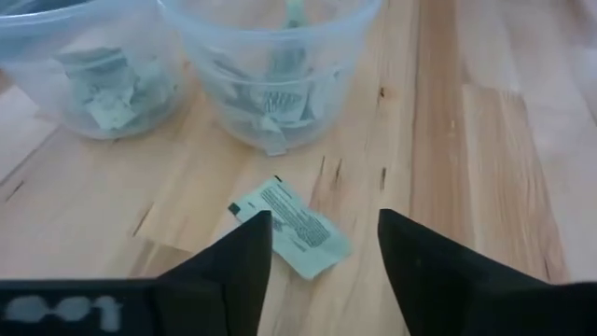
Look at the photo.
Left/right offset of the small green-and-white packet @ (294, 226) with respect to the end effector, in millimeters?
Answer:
left 14 millimeters
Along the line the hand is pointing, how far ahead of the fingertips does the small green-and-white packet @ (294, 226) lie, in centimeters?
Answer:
4.2 centimeters
